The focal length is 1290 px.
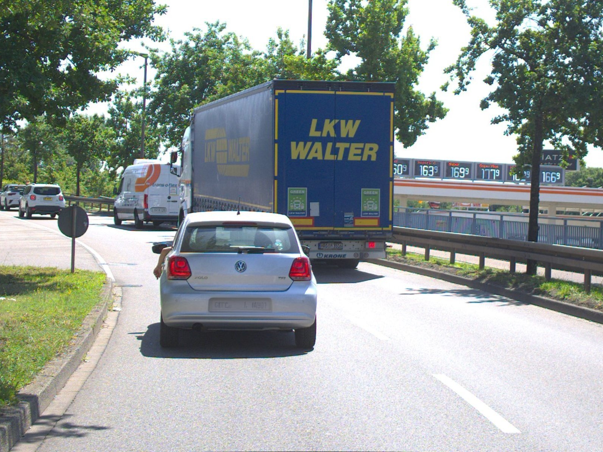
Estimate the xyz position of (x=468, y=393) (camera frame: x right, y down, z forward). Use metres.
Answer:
(1.40, 1.40, 10.87)

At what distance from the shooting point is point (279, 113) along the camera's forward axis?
1051 inches

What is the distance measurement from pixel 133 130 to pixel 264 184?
45050 mm

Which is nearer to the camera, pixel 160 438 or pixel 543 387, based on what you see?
pixel 160 438

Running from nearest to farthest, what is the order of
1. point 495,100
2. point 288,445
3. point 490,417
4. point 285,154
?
point 288,445 < point 490,417 < point 495,100 < point 285,154

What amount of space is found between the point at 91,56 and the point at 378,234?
7515 millimetres

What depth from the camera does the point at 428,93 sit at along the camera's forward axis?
1414 inches

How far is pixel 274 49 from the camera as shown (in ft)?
158

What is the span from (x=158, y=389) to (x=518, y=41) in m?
16.2

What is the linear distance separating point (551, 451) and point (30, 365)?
4.43 m

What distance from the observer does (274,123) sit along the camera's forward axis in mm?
27297

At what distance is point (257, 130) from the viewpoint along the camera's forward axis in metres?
29.6

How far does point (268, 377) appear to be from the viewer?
37.8ft

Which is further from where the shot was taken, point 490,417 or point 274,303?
point 274,303

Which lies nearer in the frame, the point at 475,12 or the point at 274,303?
the point at 274,303

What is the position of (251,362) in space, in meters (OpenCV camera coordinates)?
(-0.49, 1.32, 12.61)

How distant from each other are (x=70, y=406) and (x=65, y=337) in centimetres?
308

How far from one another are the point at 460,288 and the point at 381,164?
4283mm

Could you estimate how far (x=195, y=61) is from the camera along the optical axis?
58.7 meters

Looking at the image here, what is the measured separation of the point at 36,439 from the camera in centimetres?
845

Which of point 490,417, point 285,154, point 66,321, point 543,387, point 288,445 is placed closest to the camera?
point 288,445

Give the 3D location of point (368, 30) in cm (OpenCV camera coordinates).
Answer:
(186, -540, 3594)

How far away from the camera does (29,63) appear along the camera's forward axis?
21225 millimetres
